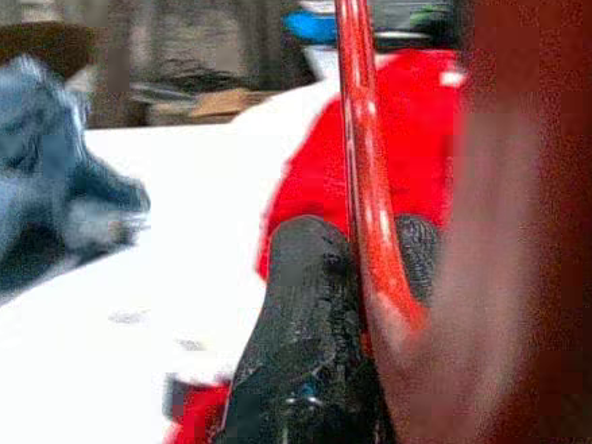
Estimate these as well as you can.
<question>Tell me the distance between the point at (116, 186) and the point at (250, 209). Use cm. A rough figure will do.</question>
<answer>11 centimetres</answer>
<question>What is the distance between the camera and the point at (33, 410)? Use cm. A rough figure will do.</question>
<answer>29 centimetres</answer>
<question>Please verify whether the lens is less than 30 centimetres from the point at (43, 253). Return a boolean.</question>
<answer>false</answer>
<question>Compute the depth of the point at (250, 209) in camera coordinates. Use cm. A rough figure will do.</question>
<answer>37 centimetres</answer>
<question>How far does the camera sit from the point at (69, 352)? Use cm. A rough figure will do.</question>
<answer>33 centimetres</answer>
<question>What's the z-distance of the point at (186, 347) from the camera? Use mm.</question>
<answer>284 millimetres</answer>
